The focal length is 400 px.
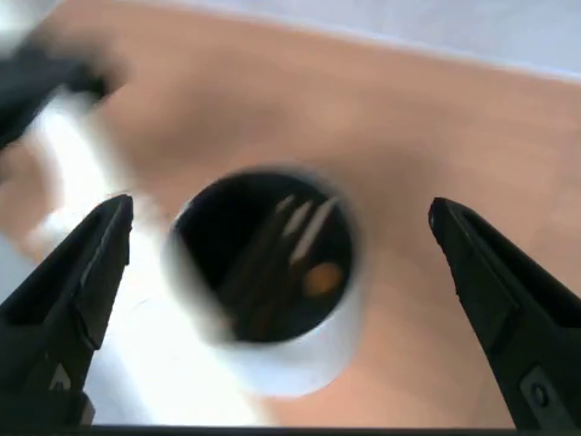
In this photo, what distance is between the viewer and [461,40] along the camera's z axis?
62.8 cm

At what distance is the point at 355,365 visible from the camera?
0.43 m

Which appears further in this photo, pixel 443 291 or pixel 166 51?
pixel 166 51

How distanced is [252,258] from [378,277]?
9.27 inches

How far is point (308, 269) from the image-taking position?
279 millimetres

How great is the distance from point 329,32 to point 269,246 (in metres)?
0.57

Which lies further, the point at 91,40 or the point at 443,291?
the point at 91,40

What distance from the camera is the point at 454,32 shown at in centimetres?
62.4

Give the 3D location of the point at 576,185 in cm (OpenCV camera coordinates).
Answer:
(34.7, -3.9, 51.7)

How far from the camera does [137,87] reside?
75.1 cm

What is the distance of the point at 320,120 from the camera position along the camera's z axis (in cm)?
63.0

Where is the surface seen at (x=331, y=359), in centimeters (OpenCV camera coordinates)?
(3.3, 12.1, 34.5)

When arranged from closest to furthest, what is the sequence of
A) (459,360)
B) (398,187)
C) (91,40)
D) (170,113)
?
(459,360) < (398,187) < (170,113) < (91,40)

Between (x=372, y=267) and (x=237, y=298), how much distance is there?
251mm

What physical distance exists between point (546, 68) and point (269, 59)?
1.419 feet

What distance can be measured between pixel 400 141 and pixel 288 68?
258mm

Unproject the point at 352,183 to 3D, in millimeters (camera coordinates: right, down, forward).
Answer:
(83, -47, 555)

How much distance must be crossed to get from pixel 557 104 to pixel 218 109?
503mm

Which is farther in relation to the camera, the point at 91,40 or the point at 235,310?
the point at 91,40

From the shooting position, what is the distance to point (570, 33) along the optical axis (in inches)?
21.84

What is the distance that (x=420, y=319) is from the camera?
0.45m

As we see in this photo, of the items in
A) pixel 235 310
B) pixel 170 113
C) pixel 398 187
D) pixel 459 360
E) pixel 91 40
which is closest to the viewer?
pixel 235 310

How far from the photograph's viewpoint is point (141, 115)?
703mm
